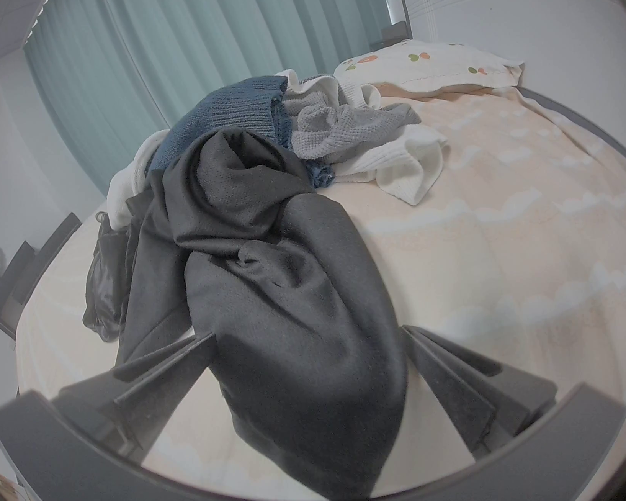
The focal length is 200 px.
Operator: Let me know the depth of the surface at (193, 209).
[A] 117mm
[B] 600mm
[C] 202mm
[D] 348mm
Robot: [A]
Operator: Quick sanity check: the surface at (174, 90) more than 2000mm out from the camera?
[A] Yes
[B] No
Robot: [B]
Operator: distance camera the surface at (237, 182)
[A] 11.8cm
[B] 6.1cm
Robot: [A]
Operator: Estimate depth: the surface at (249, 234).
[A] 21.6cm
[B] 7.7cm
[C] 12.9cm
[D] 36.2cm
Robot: [C]
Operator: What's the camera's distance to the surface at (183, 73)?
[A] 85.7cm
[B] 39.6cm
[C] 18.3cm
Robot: [A]
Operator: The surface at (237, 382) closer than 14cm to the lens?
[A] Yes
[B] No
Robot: [A]
